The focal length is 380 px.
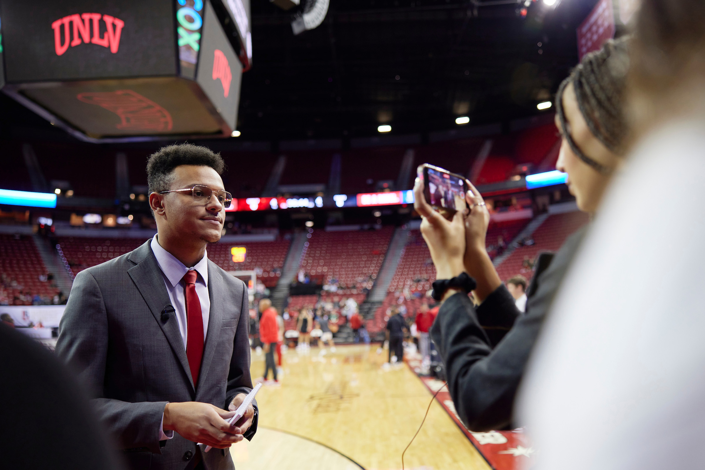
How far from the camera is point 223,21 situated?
3.14m

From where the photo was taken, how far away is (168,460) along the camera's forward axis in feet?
4.39

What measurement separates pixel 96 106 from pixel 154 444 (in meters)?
2.55

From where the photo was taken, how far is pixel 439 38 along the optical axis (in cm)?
1222

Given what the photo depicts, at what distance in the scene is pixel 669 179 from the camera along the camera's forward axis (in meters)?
0.49

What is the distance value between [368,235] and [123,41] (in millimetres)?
19795

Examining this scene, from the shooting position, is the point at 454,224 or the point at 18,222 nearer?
the point at 454,224

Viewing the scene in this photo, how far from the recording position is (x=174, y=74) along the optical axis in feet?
8.10

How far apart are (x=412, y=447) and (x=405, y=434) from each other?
484 millimetres

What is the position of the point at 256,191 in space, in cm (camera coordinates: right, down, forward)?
(-546, -244, 2177)

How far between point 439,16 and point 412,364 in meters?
9.52

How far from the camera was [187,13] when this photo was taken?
8.34 ft

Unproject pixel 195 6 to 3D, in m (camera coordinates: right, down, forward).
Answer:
(-1.05, -1.53, 2.57)

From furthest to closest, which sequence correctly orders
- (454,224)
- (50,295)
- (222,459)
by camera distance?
(50,295) → (222,459) → (454,224)

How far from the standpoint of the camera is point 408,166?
22.0 m

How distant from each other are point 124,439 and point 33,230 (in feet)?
75.6

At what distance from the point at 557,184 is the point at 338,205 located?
10.7 m

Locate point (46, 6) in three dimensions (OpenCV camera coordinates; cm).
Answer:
(-193, -144, 242)

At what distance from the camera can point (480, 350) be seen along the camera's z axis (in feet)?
2.38

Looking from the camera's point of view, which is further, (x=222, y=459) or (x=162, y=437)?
(x=222, y=459)

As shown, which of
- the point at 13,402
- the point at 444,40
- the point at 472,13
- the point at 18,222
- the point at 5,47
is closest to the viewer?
the point at 13,402

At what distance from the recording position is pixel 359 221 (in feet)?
76.4
